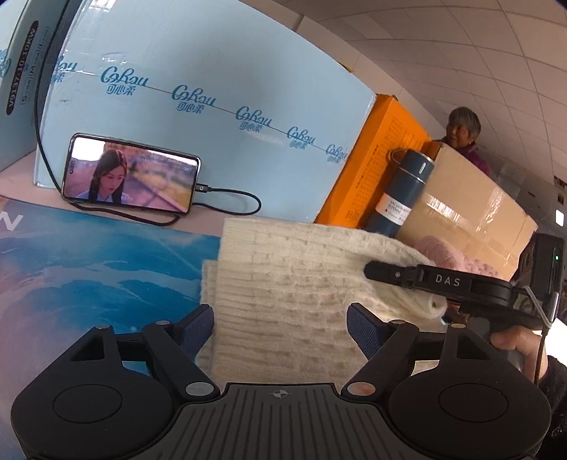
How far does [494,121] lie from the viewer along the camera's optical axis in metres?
3.084

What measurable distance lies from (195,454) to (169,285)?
18.3 cm

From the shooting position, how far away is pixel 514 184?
445.1cm

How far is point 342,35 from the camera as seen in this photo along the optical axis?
131.59 inches

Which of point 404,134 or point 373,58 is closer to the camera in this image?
point 404,134

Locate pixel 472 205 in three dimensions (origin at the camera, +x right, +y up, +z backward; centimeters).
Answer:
(43.7, 6.2, -52.8)

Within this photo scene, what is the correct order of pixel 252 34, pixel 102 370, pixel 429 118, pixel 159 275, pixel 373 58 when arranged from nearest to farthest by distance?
1. pixel 102 370
2. pixel 159 275
3. pixel 252 34
4. pixel 373 58
5. pixel 429 118

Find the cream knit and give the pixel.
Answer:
[281,283]

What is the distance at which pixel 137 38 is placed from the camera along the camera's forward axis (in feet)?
0.678

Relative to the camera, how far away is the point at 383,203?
50.2 cm

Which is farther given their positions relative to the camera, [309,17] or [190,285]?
[309,17]

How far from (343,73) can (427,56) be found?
11.530 feet

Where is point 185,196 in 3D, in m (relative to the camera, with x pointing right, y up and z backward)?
(-0.117, 0.041, -0.313)

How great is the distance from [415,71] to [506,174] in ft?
11.068

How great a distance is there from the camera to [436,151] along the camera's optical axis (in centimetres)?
50.9

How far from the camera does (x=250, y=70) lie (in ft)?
0.977

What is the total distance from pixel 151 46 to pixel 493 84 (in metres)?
3.665

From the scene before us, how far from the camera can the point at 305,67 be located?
333 mm
